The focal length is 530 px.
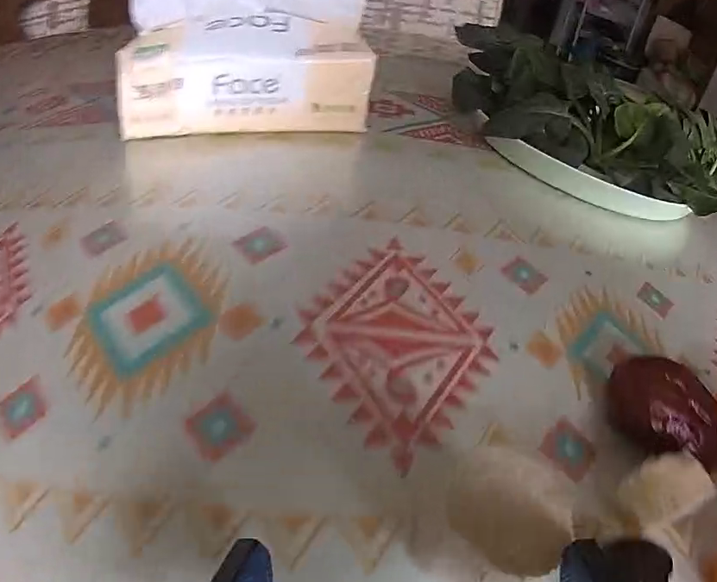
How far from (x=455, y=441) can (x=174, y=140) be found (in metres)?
0.227

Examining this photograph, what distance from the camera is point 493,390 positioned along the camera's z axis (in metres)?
0.174

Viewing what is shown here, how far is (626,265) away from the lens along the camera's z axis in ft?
0.808

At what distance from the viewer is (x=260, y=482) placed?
5.51 inches

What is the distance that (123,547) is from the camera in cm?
12.0

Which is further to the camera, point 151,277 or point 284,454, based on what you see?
point 151,277

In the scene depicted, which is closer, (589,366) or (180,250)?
(589,366)

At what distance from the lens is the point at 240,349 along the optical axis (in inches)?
6.90

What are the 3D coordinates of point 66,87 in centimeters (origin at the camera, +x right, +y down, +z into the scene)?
(-22.8, -17.1, 35.1)

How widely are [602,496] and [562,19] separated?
393.3cm

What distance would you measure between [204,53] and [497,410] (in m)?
0.225

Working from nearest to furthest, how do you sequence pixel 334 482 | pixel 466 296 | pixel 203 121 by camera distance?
1. pixel 334 482
2. pixel 466 296
3. pixel 203 121

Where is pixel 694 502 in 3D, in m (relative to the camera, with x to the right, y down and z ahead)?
(0.095, 0.056, 0.119)

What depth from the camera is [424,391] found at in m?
0.171

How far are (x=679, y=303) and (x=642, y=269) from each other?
27 millimetres

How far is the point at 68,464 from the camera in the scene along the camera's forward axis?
136 mm

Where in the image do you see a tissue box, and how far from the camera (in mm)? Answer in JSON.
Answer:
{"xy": [244, 78], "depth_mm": 262}

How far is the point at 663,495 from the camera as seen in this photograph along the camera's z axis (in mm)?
122
